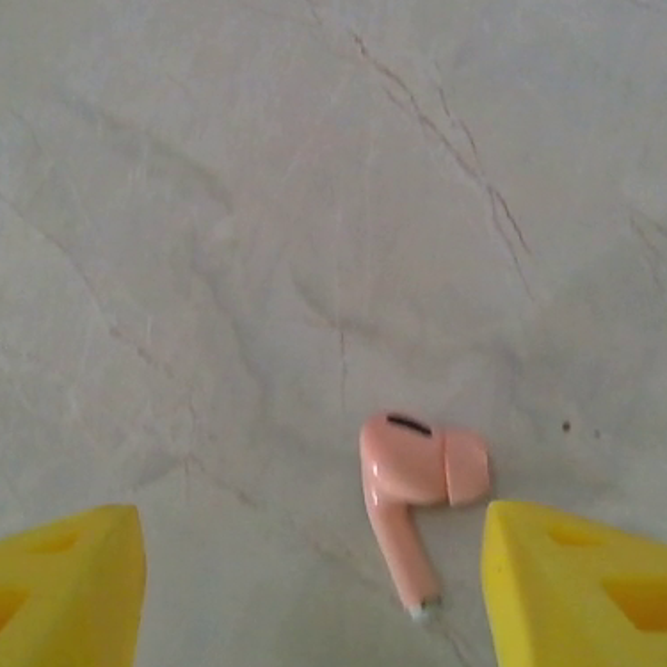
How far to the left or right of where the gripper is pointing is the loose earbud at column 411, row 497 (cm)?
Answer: Right: 1.7 cm
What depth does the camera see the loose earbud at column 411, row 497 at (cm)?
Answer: 11.5 cm
